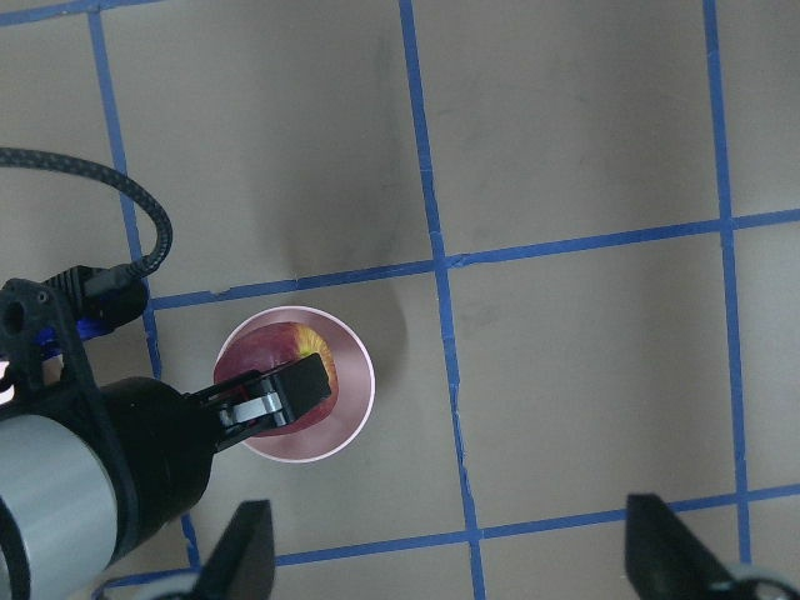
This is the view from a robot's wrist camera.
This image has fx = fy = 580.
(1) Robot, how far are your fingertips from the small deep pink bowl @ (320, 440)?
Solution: Around 29.5 centimetres, I'd say.
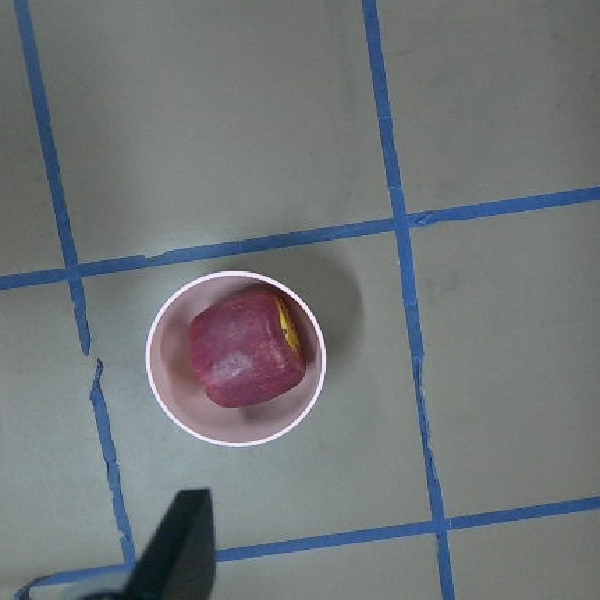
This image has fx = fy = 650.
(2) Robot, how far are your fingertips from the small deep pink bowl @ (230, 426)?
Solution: Around 30.6 centimetres, I'd say.
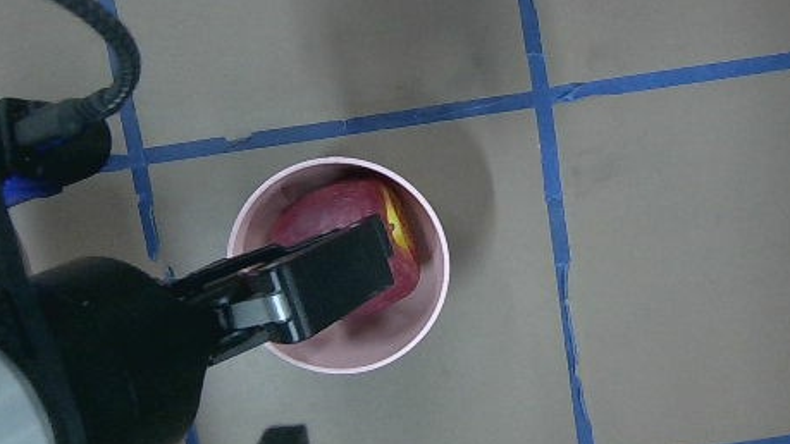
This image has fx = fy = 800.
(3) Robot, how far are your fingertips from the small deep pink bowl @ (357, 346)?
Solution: Around 30.2 centimetres, I'd say.
